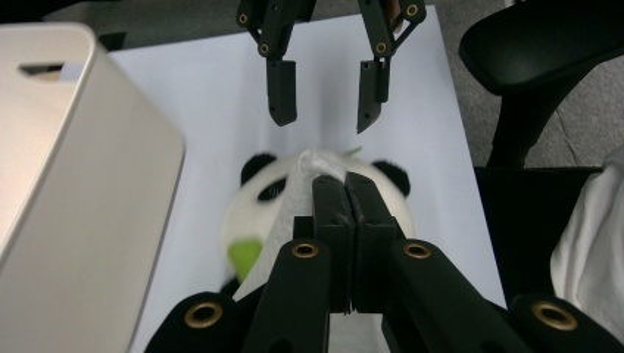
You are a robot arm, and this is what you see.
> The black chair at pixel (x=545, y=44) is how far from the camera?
11.9 in.
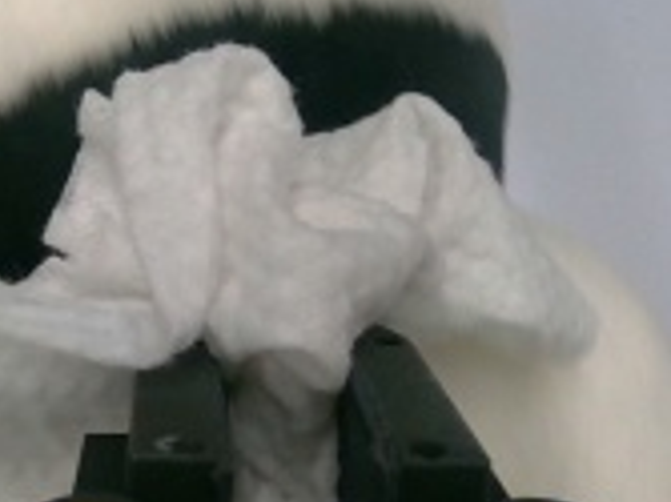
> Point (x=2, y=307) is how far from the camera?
3.3 in.
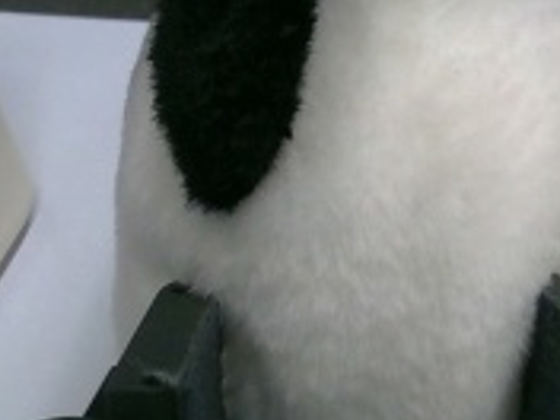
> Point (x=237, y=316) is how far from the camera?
3.9 in.
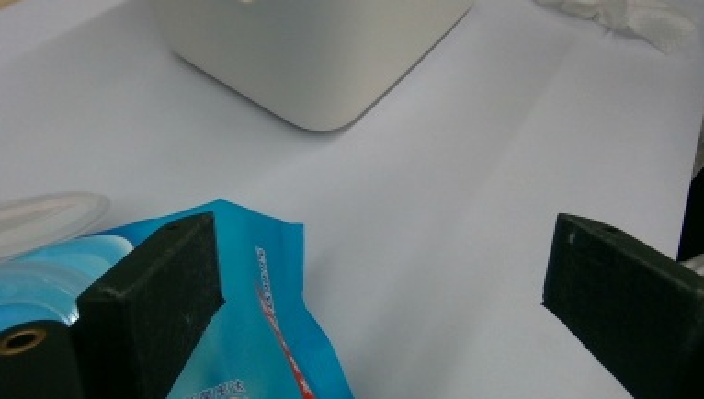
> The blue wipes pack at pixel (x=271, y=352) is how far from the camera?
5.3 in.
